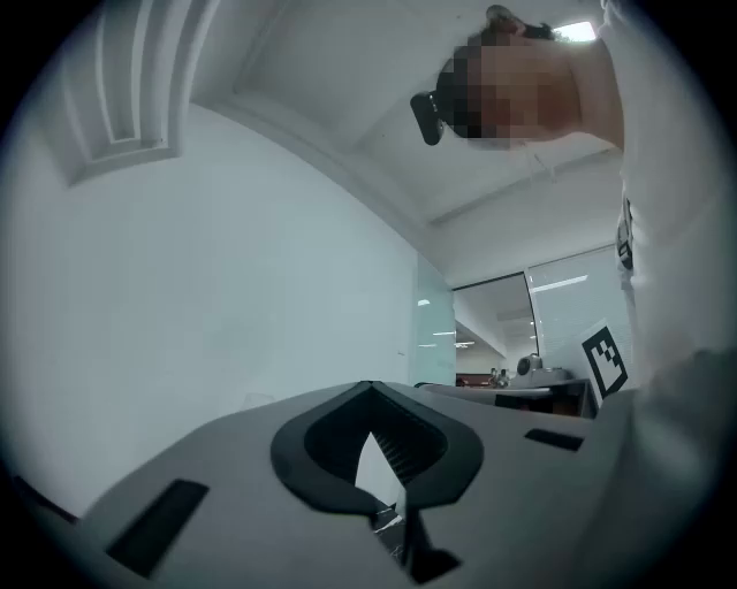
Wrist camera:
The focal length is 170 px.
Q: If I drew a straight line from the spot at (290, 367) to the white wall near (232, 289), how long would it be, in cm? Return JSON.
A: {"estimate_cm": 44.9}
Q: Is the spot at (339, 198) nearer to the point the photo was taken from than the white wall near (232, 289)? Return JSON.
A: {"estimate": false}
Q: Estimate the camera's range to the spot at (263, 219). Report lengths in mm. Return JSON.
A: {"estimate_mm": 796}
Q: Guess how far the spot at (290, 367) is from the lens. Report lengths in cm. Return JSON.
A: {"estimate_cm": 75.1}
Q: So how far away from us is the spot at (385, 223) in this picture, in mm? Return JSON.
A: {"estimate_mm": 1532}
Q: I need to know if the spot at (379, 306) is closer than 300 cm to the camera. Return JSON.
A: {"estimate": true}
